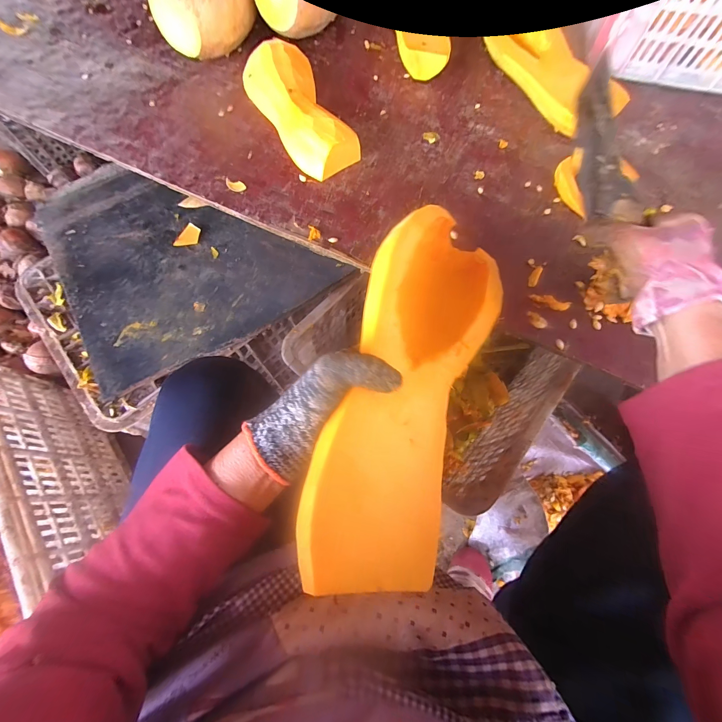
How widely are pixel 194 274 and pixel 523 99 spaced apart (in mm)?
651

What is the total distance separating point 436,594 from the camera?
0.26 metres

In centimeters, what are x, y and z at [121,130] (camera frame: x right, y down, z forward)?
(-41.3, -39.7, 54.3)

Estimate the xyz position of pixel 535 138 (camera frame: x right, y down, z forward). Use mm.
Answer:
(294, -375, 531)

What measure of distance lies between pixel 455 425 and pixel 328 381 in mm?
505

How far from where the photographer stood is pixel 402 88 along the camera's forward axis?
58.6cm

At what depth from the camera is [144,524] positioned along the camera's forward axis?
0.727 ft

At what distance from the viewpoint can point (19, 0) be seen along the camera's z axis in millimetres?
718

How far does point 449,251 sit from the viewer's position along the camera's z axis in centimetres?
38.8

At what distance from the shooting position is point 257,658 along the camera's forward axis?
0.692 ft

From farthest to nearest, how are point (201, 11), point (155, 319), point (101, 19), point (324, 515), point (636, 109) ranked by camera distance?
point (101, 19) → point (636, 109) → point (201, 11) → point (155, 319) → point (324, 515)

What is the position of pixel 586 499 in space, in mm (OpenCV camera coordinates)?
(237, 146, 332)

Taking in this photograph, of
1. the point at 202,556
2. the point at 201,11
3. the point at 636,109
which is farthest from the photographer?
the point at 636,109

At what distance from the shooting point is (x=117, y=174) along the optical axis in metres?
0.55

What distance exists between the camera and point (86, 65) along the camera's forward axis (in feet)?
2.02

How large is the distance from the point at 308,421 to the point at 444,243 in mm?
288

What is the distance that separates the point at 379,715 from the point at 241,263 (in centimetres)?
51.8

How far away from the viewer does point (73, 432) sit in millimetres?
596

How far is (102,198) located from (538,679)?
818 mm

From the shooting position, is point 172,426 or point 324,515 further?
point 172,426

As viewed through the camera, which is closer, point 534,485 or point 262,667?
point 262,667

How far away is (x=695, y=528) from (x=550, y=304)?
25.5 cm

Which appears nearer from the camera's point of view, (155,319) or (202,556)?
(202,556)
